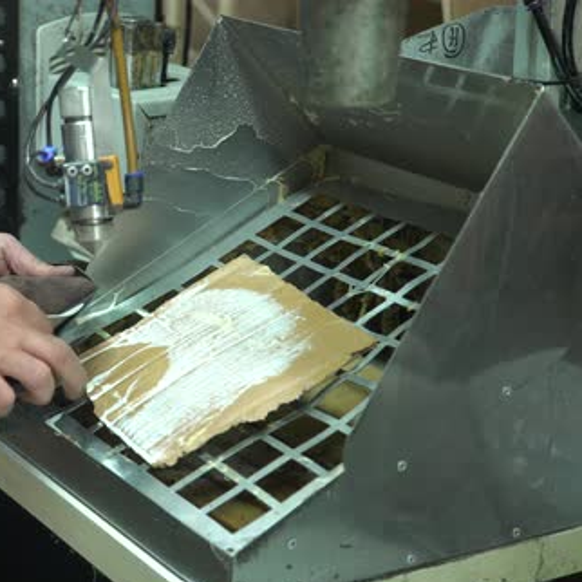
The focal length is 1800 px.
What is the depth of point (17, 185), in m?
2.196
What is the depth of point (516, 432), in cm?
143.4
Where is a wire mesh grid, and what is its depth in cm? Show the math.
Pixel: (326, 414)
Edges: (203, 512), (387, 219)
Apparent span = √((387 - 203)² + (512 - 219)²) = 346 px
Real span ≈ 29.0 cm
Depth = focal length · real span / apparent span = 1800 · 29.0 / 346 = 150.9 cm
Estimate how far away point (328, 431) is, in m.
1.450
